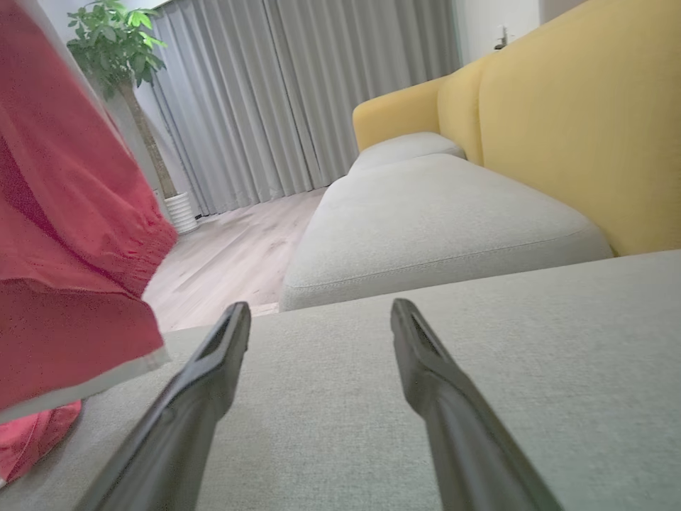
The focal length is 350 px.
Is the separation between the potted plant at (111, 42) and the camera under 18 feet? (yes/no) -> Yes.
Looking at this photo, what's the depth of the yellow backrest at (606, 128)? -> 1.9 feet.
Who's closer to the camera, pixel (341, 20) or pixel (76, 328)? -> Pixel (76, 328).
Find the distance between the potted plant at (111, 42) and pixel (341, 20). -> 6.4 feet.
